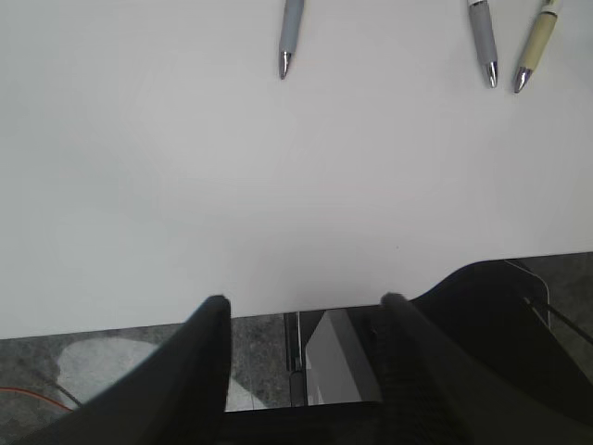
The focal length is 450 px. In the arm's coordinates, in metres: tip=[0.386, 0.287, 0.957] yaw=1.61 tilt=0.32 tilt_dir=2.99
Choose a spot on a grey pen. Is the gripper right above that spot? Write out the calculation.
Grey pen: pixel (480, 19)
Where the gripper would land: (285, 237)
Offset right in the picture ~ 0.128 m
Offset up in the picture ~ 0.146 m
Picture right, in the arm's axes = (cos(yaw), sin(yaw)) = (cos(1.61), sin(1.61)) = (-0.039, 0.999)
Picture up, in the arm's axes = (-sin(yaw), cos(yaw)) = (-0.999, -0.039)
Move = offset right * picture right + offset up * picture up = 0.128 * (-0.039, 0.999) + 0.146 * (-0.999, -0.039) = (-0.151, 0.122) m
New position = tip + move = (0.386, 0.287) + (-0.151, 0.122) = (0.235, 0.409) m
Distance to move = sqrt((-0.151)**2 + 0.122**2) = 0.194 m
Lined up (within 0.02 m)? 0.194 >= 0.02, so no
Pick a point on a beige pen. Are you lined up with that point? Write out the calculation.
Beige pen: pixel (542, 30)
Where the gripper would land: (285, 237)
Offset right in the picture ~ 0.170 m
Offset up in the picture ~ 0.139 m
Picture right, in the arm's axes = (cos(yaw), sin(yaw)) = (cos(1.61), sin(1.61)) = (-0.039, 0.999)
Picture up, in the arm's axes = (-sin(yaw), cos(yaw)) = (-0.999, -0.039)
Move = offset right * picture right + offset up * picture up = 0.170 * (-0.039, 0.999) + 0.139 * (-0.999, -0.039) = (-0.145, 0.164) m
New position = tip + move = (0.386, 0.287) + (-0.145, 0.164) = (0.241, 0.451) m
Distance to move = sqrt((-0.145)**2 + 0.164**2) = 0.219 m
Lined up (within 0.02 m)? 0.219 >= 0.02, so no
